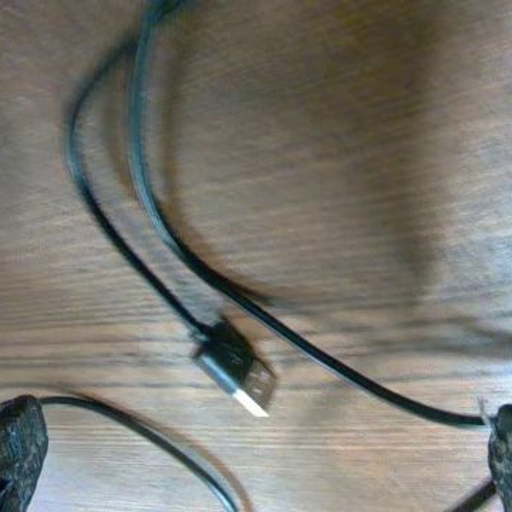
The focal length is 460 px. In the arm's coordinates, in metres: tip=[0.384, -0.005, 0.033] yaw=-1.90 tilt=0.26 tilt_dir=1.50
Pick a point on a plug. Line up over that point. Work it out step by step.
Plug: at (226, 357)
Going straight down, the gripper lands at: (307, 314)
Gap right in the image ≈ -0.022 m
Gap up in the image ≈ -0.014 m
Image right, in the arm's axes = (cos(yaw), sin(yaw)) = (cos(-1.90), sin(-1.90)) = (-0.323, -0.946)
Image up, in the arm's axes = (-sin(yaw), cos(yaw)) = (0.946, -0.323)
Move = gap right × image right + gap up × image up = -0.022 × (-0.323, -0.946) + (-0.014) × (0.946, -0.323) = (-0.006, 0.025) m
New position = tip + move = (0.384, -0.005) + (-0.006, 0.025) = (0.378, 0.020) m
Distance to move = √((-0.006)² + 0.025²) = 0.026 m
Lined up already (within 0.02 m)? 0.026 ≥ 0.02, so no
